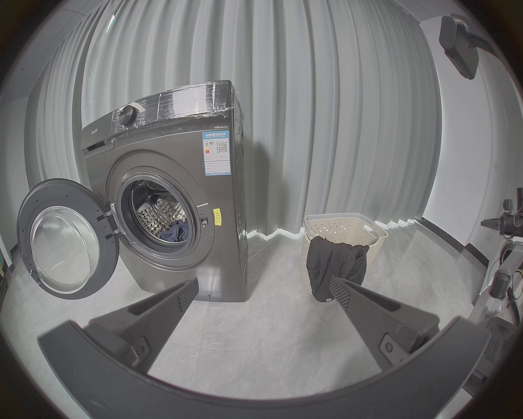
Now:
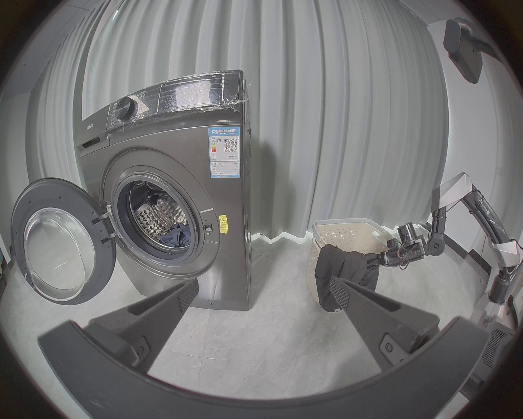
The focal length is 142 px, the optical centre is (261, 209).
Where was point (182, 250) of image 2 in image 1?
[181, 244]
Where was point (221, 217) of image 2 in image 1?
[215, 210]
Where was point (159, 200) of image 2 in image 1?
[159, 200]
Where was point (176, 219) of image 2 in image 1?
[175, 217]
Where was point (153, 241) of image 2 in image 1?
[153, 237]
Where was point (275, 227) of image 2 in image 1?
[270, 224]
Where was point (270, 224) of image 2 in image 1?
[265, 221]
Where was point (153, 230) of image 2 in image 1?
[153, 227]
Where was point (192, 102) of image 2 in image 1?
[188, 110]
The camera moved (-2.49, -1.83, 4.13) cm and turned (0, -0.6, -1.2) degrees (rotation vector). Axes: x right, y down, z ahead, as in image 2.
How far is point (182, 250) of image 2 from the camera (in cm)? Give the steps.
Same point in image 1: (181, 244)
Lens distortion: too large to triangulate
Estimated depth ~ 47.5 cm
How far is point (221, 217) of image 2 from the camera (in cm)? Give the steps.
Same point in image 1: (215, 210)
Lens distortion: small
Corrected for the turn = (215, 210) rotated by (0, 0.6, 1.2) degrees = (217, 209)
Shift in y = 209 - 217 = -8 px, too small to triangulate
Estimated depth ~ 35.1 cm
